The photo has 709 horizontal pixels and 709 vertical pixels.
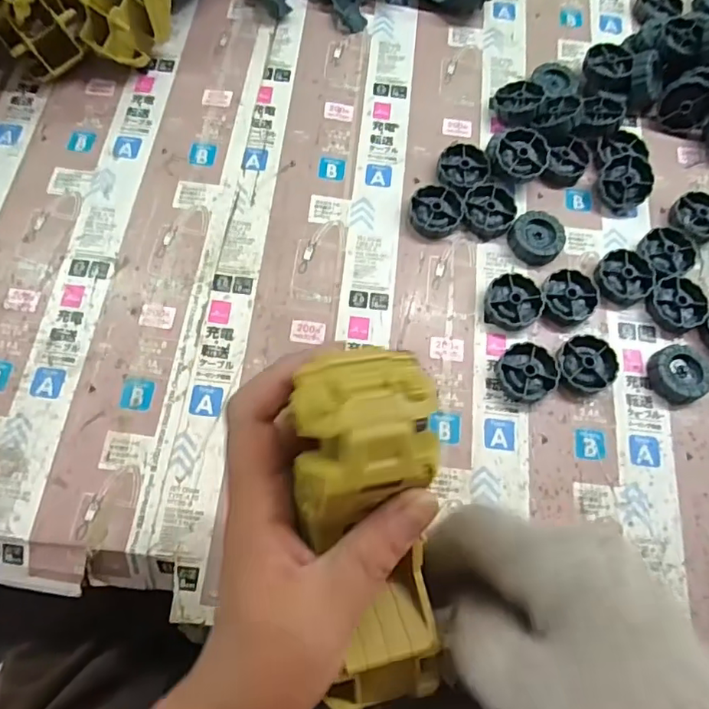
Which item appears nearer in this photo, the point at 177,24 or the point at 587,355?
the point at 587,355

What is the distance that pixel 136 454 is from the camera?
0.343m

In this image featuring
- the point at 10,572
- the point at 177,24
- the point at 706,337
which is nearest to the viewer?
the point at 10,572

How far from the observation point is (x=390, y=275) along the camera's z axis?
0.394m

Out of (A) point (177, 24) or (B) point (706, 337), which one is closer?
(B) point (706, 337)

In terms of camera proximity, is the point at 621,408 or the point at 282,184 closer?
the point at 621,408

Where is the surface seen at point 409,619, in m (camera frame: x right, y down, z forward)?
(0.024, 0.116, 0.241)

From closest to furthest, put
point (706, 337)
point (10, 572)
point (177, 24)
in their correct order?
1. point (10, 572)
2. point (706, 337)
3. point (177, 24)

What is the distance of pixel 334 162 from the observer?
424 mm

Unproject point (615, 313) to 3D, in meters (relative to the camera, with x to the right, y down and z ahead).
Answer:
(0.188, -0.029, 0.395)

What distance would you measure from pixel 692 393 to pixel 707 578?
0.375 feet

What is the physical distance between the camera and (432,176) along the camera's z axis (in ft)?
1.385

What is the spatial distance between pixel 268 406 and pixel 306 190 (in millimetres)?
241

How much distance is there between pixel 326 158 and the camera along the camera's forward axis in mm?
424

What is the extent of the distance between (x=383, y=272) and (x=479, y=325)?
0.254 feet

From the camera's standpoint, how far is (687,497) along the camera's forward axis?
35.0cm

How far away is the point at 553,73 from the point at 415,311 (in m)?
0.245

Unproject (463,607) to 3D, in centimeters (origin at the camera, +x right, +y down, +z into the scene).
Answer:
(4.8, 11.1, 24.2)

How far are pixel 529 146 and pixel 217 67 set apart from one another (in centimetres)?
25.7

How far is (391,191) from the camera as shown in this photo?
41.8 centimetres

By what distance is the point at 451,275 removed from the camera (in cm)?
39.7

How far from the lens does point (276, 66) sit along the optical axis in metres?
0.450

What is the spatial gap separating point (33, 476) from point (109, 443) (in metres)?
0.048
